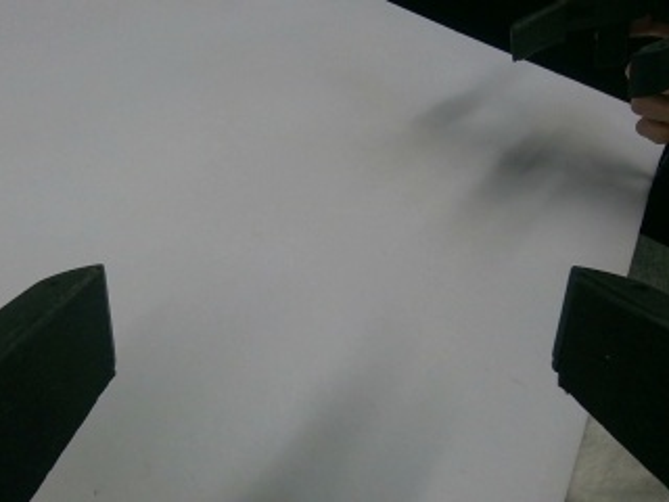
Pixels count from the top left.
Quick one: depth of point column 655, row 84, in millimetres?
231
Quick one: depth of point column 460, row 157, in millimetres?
348
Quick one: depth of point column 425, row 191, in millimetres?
305
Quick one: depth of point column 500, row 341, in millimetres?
229
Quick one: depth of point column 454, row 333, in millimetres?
224
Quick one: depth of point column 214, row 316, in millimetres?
194
